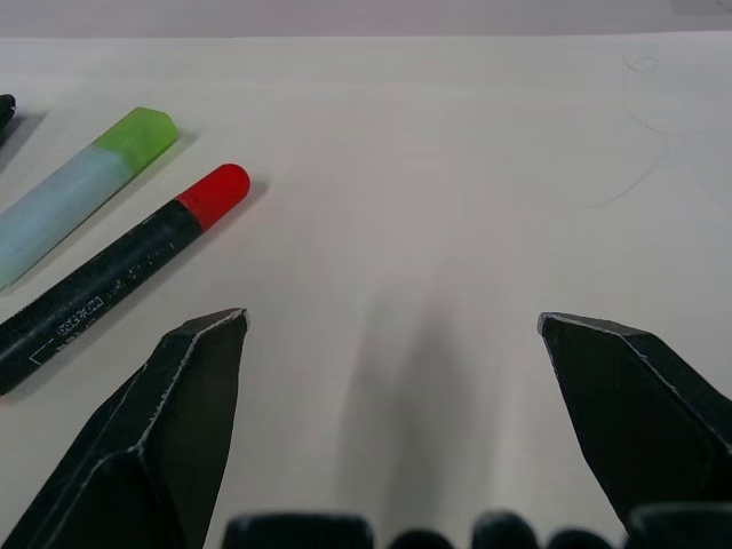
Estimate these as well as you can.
the marker at (116, 280) depth value: 17.1 cm
camera-nearest of the highlighter at (80, 195) and the spot at pixel (323, 327): the spot at pixel (323, 327)
the spot at pixel (496, 490) observed depth: 12.0 cm
more remote of the spot at pixel (591, 336) and the spot at pixel (428, 301): the spot at pixel (428, 301)
spatial distance the marker at (116, 280) to the highlighter at (80, 195): 6.2 cm
